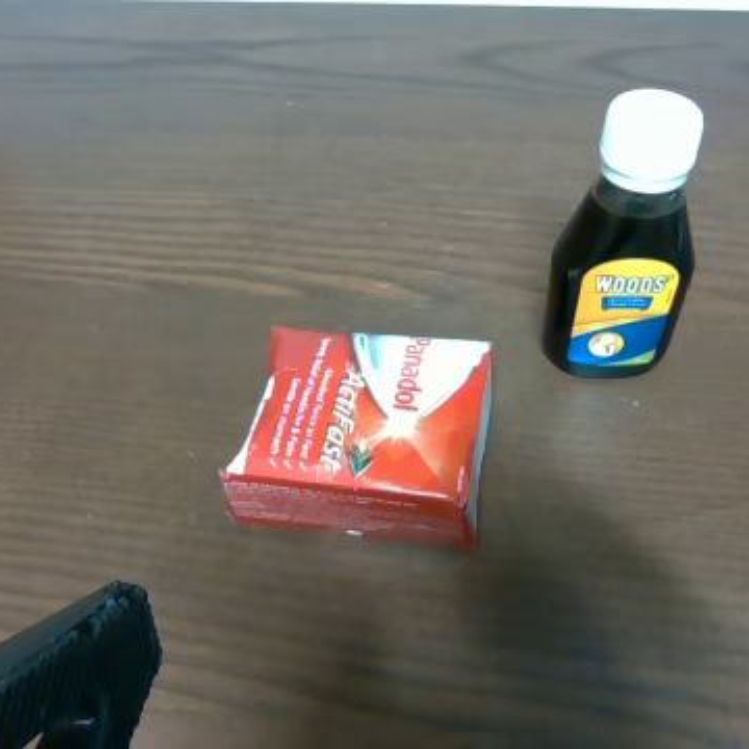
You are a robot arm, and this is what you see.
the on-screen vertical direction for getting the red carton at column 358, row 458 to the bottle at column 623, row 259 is up
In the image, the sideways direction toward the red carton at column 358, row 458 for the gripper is left.
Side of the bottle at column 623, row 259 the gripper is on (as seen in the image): left
